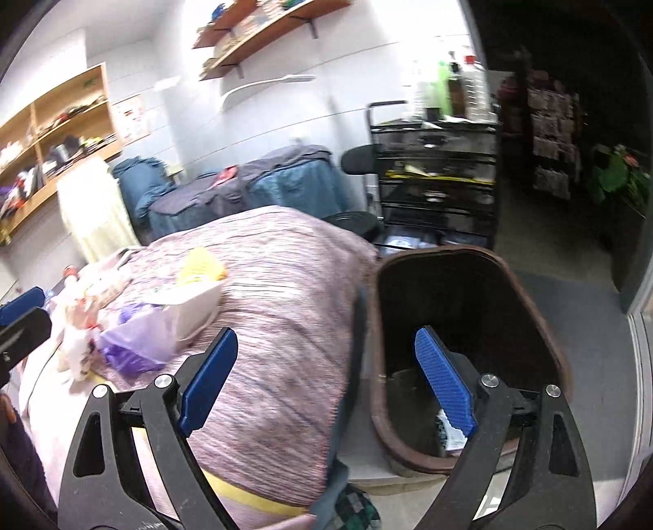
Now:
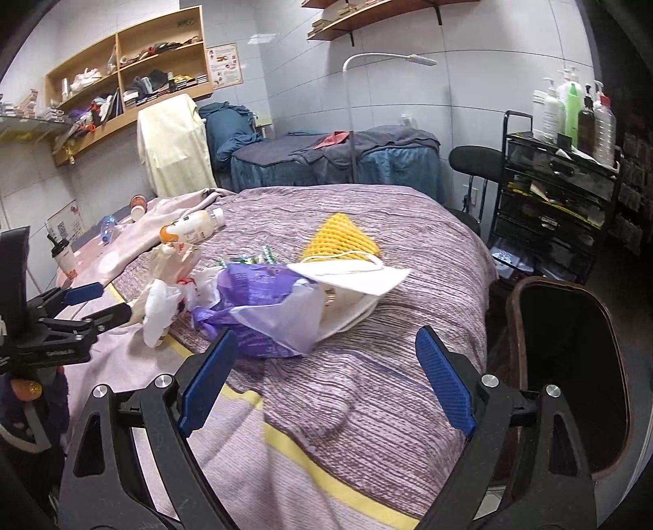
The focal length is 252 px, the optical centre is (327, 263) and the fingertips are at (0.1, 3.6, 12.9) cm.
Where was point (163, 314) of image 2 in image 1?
[76, 351]
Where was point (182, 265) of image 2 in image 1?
[86, 314]
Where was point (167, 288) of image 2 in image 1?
[76, 331]
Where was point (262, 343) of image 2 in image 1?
[137, 360]
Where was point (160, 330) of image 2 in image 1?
[78, 365]
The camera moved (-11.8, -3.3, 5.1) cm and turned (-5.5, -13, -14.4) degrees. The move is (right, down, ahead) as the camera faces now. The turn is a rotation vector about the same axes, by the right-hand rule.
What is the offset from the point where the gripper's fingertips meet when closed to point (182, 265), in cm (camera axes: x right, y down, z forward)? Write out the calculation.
Match in image 1: (86, 314)
Lens distortion: too large to triangulate
Depth by eye ≈ 22.6 cm
Right of the camera ≈ -14.9 cm
Down from the camera ≈ 0.1 cm
Offset = (right, down, depth) − fingertips = (-14.9, 0.1, 22.6) − (0.1, 3.6, 12.9) = (-15.0, -3.5, 9.7) cm
Between the fingers? no
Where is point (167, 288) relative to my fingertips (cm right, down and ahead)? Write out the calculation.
Match in image 1: (76, 331)
Lens distortion: noticeable, but triangulation still works here
Corrected for the turn = (76, 331) rotated by (5.5, 13, 14.4) degrees = (167, 250)
Disparity in y = 250 − 288 = -38 px
Pixels from centre = 250 − 263 = -13 px
Depth = (focal length × move down − pixels from centre × move ahead) / disparity = (252 × (-3.3) − (-13) × 5.1) / (-38) = (-831.6 − (-66.3)) / (-38) = -765.3 / (-38) = 20.1 cm
Right of the camera ≈ -15.1 cm
Down from the camera ≈ 2.3 cm
Offset = (right, down, depth) − fingertips = (-15.1, 2.3, 20.1) − (0.1, 3.6, 12.9) = (-15.2, -1.3, 7.2) cm
Between the fingers? no
